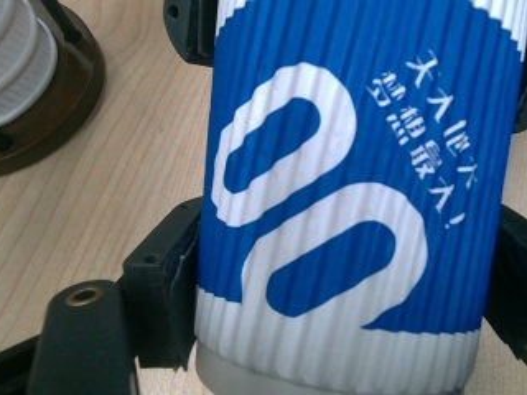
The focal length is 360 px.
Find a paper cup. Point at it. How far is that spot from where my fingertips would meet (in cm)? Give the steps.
Where the fingertips would meet: at (330, 221), depth: about 11.4 cm
Paper cup: at (366, 86), depth: about 5.5 cm
Ahead = object depth - fingertip depth = 5.5 - 11.4 = -5.9 cm
Right of the fingertips: about 0.1 cm
Down from the fingertips: about -2.5 cm
Distance = sqrt(ahead^2 + right^2 + down^2) = sqrt((-5.9)^2 + 0.1^2 + (-2.5)^2) = 6.4 cm
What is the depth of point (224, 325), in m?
0.063
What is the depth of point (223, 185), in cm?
6.3
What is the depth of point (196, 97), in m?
0.182
